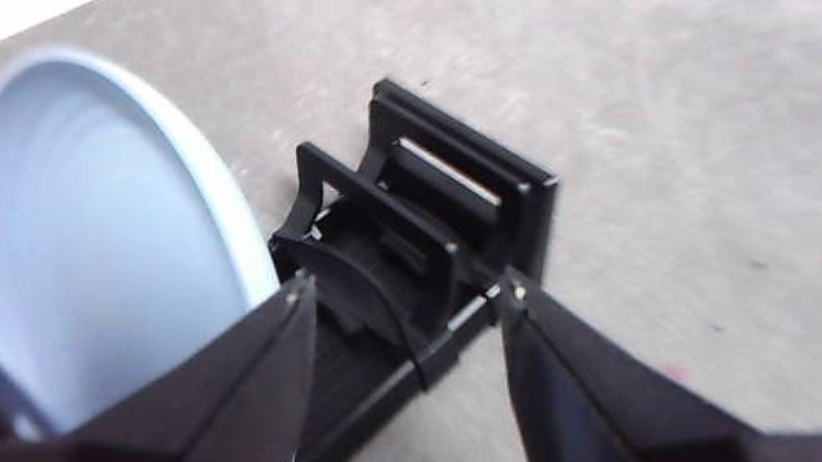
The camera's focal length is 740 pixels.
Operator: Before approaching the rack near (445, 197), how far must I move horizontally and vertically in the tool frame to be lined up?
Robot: 19 mm right; 87 mm down
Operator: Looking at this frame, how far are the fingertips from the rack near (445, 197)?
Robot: 251 mm
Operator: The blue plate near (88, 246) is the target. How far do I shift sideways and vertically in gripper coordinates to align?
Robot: 119 mm left; 60 mm down
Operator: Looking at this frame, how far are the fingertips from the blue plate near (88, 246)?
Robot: 187 mm
